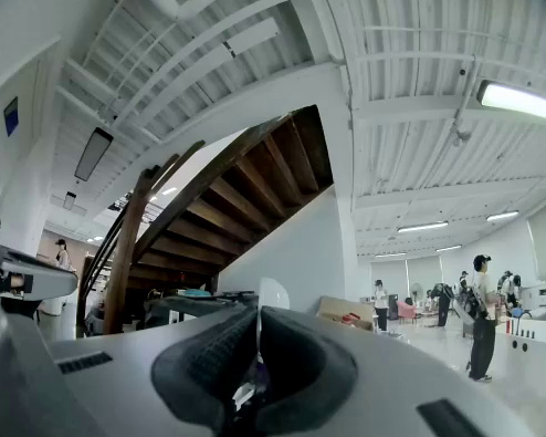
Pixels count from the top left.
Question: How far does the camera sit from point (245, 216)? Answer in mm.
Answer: 1785

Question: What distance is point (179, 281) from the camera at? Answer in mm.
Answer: 1704

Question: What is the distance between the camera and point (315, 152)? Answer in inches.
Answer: 67.9

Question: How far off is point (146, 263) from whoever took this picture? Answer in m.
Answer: 1.418

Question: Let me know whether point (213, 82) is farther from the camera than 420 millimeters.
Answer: Yes

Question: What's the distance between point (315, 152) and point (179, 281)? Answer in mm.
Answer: 2123

